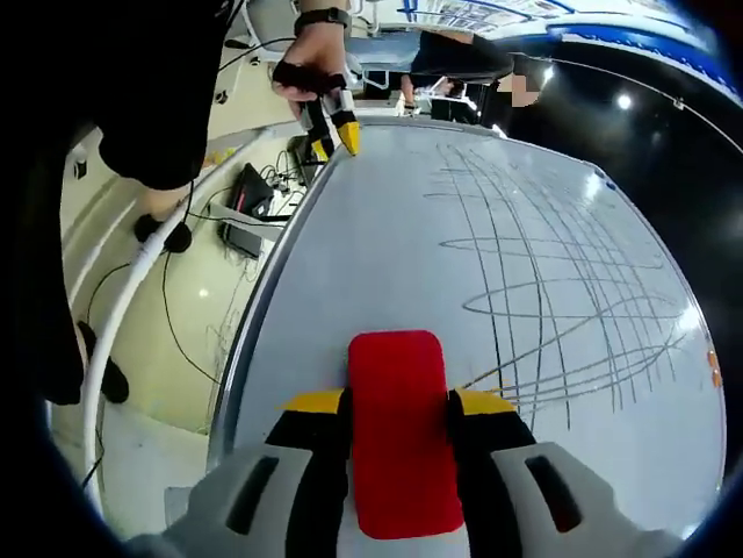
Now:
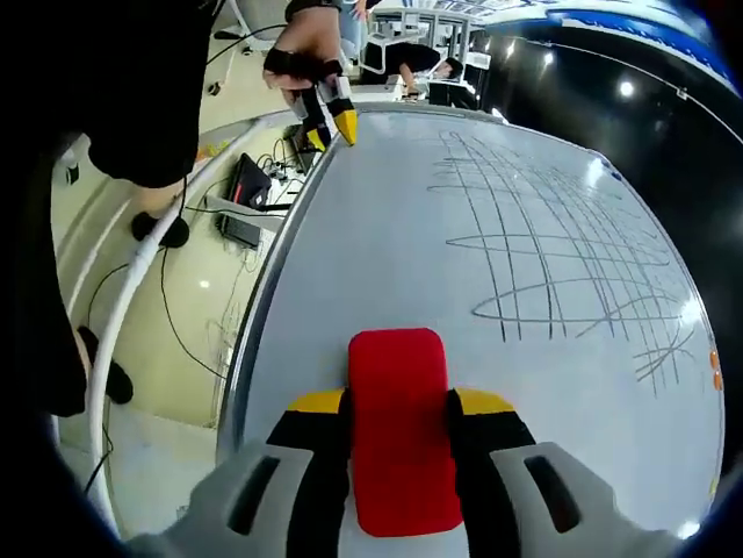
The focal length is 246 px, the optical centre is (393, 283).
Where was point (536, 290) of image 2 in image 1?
[527, 288]
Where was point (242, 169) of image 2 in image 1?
[245, 179]
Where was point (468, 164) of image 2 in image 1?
[464, 174]
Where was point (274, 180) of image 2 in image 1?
[276, 192]
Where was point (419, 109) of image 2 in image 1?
[420, 124]
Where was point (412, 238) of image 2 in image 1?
[408, 240]
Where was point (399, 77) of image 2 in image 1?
[401, 93]
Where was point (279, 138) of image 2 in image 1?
[282, 150]
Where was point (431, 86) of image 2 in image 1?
[433, 102]
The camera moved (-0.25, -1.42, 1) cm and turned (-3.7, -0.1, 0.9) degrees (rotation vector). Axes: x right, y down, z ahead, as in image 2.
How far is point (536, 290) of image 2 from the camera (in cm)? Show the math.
Match in image 1: (527, 288)
Lens distortion: too large to triangulate
Depth: about 16.5 cm
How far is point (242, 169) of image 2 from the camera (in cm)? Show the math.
Match in image 1: (245, 179)
Lens distortion: too large to triangulate
Depth: about 95.5 cm
